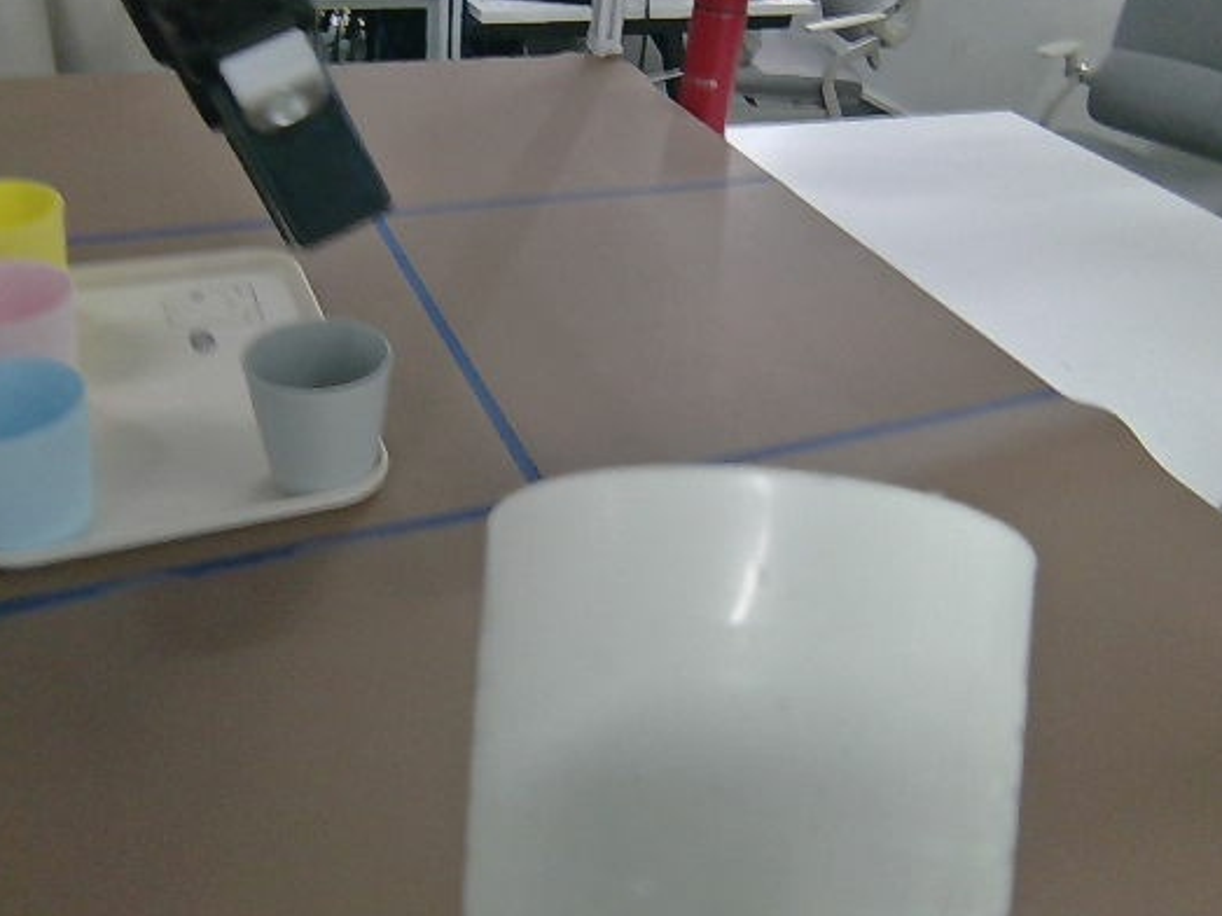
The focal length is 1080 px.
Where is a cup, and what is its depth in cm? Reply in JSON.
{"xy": [318, 372], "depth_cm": 61.4}
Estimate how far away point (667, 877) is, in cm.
11.2
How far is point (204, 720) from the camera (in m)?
0.478
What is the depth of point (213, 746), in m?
0.467
